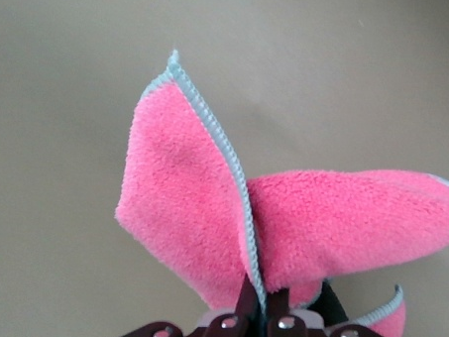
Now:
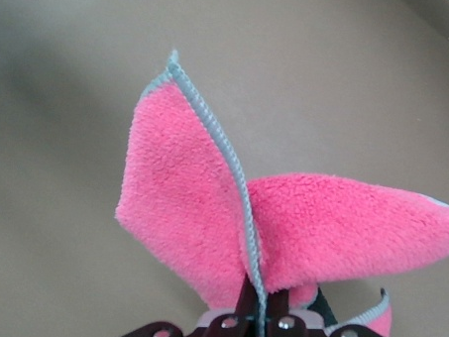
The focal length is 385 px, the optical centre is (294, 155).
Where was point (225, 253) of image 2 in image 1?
moved
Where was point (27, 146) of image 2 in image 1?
out of view
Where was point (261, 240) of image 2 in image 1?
moved
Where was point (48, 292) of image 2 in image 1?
out of view
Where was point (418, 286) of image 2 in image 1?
[291, 156]
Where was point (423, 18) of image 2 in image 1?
out of view
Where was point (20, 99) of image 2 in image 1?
out of view
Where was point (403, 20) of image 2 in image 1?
out of view
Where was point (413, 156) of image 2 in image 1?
[284, 13]
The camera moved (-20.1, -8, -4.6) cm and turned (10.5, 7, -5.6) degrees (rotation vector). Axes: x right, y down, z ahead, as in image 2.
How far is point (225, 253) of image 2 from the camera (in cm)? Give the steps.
Match in image 1: it moved, so can't triangulate
Estimated depth ≈ 16.5 cm
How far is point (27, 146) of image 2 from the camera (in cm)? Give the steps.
Match in image 1: out of view, so can't triangulate
Estimated depth ≈ 43.4 cm
